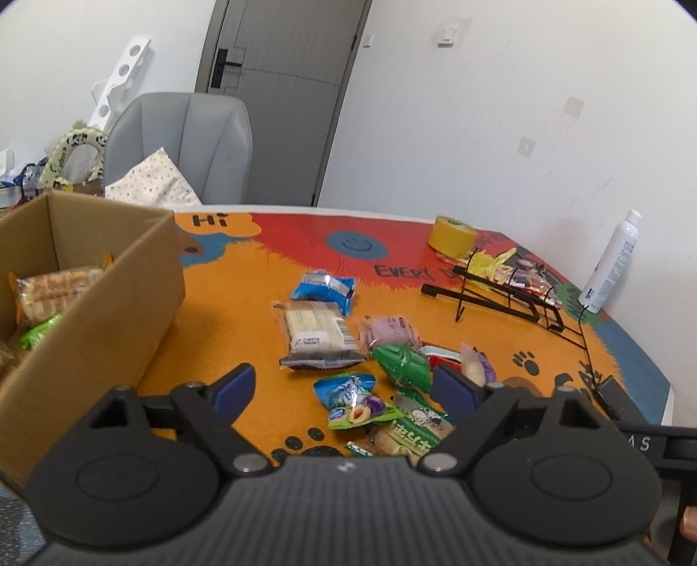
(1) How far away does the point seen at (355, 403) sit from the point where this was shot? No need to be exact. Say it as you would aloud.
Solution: two hundred fourteen millimetres
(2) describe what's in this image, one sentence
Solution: A gripper camera looks over a colorful painted table with assorted wrapped snacks, a roll of yellow tape, a black wire rack and a white bottle, with an open cardboard box on the left and a grey chair and door behind.
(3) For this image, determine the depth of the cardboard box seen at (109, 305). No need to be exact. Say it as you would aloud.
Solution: one hundred forty-one millimetres
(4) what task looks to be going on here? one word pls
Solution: Packing
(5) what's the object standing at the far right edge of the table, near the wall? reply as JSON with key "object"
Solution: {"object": "white spray bottle or can"}
